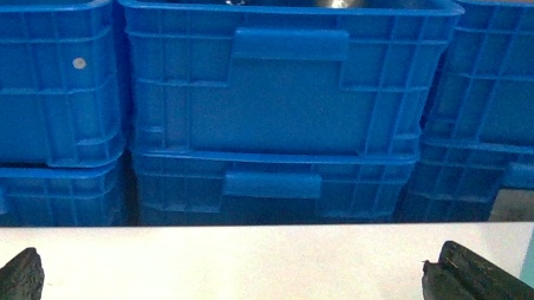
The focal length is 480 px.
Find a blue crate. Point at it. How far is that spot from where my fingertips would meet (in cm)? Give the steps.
Where the fingertips would meet: at (240, 253), depth ≈ 10.0 cm
Blue crate: at (286, 76), depth ≈ 46.0 cm
Ahead = object depth − fingertip depth = 46.0 − 10.0 = 36.0 cm
Right of the fingertips ≈ 7.5 cm
Down from the fingertips ≈ -9.0 cm
Total distance = √(ahead² + right² + down²) = √(36.0² + 7.5² + (-9.0)²) = 37.9 cm
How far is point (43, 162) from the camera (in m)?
0.475
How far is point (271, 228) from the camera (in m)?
0.483
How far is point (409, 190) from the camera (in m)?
0.583
